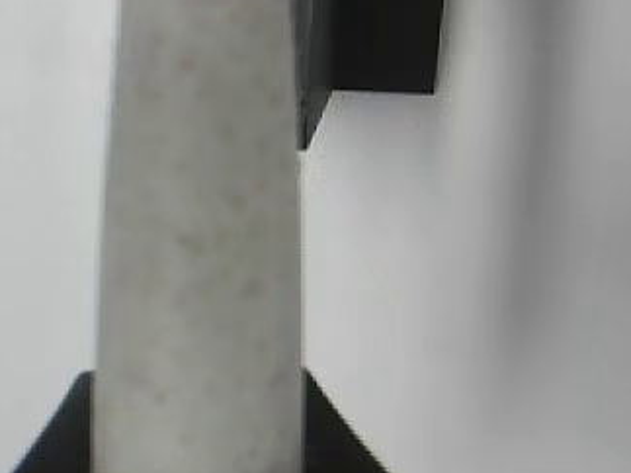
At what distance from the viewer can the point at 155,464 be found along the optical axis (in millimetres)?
85

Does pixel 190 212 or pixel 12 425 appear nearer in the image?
pixel 190 212

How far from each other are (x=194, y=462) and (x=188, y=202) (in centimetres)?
2.3

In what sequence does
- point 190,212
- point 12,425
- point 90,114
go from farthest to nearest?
point 12,425, point 90,114, point 190,212

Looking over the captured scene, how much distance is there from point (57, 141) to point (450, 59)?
12.4cm

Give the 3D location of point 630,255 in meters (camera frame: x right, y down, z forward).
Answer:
(0.093, 0.006, 0.301)

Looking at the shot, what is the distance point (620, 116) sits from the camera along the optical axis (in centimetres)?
29.0

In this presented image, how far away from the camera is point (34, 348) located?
1.054ft

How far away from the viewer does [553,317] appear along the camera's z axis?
1.009 feet

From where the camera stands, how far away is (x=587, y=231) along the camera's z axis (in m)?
0.300

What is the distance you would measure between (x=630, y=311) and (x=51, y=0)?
0.658 ft

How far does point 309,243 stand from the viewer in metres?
0.306

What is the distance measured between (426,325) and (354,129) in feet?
0.219

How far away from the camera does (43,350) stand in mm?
321

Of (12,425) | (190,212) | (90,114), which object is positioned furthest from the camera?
(12,425)

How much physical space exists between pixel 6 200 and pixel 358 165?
0.378 feet

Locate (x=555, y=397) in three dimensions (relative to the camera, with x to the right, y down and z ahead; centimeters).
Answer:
(7.5, 5.1, 31.5)

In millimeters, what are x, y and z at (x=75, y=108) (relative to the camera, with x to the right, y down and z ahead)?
(-76, -41, 298)

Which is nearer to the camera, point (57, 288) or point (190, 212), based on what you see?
point (190, 212)

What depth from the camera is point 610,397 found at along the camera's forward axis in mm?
314

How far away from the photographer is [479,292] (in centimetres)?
30.7
